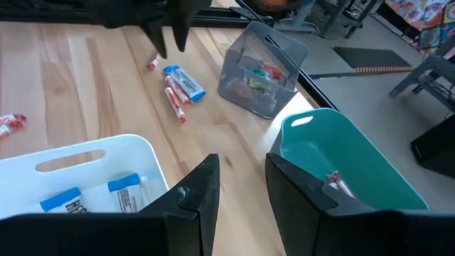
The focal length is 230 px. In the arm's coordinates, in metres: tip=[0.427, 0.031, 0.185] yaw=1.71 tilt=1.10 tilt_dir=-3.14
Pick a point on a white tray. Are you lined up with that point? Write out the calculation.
White tray: pixel (84, 151)
Where the gripper would land if lowered straight down: below the image
Error right in the image: about -0.118 m
Error up in the image: about 0.066 m
Image right, in the arm's axes = (cos(yaw), sin(yaw)) = (cos(1.71), sin(1.71)) = (-0.139, 0.990)
Image up, in the arm's axes = (-sin(yaw), cos(yaw)) = (-0.990, -0.139)
Move = error right * image right + error up * image up = -0.118 * (-0.139, 0.990) + 0.066 * (-0.990, -0.139) = (-0.049, -0.126) m
New position = tip + move = (0.427, 0.031) + (-0.049, -0.126) = (0.378, -0.095) m
Distance to move = sqrt((-0.049)^2 + (-0.126)^2) = 0.135 m
Lined up (within 0.02 m)? 0.135 >= 0.02, so no
